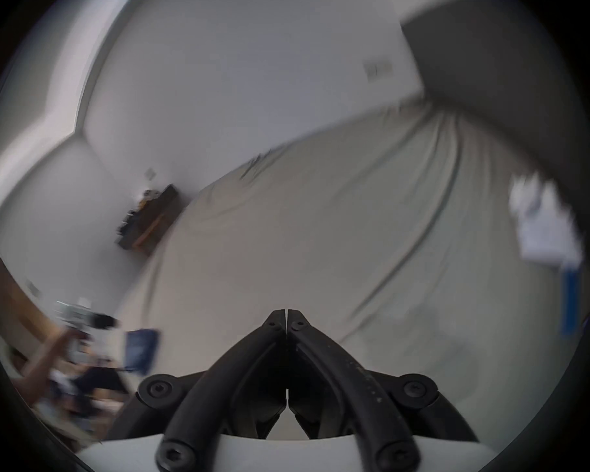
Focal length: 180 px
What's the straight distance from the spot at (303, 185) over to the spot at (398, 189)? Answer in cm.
33.8 cm
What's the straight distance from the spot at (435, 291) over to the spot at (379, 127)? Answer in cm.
76.9 cm
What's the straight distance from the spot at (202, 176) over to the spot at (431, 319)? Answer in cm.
177.4 cm
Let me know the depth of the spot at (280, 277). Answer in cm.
40.8 cm
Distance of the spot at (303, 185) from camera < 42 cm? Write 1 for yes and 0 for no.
0
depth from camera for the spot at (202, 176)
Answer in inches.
58.5 in
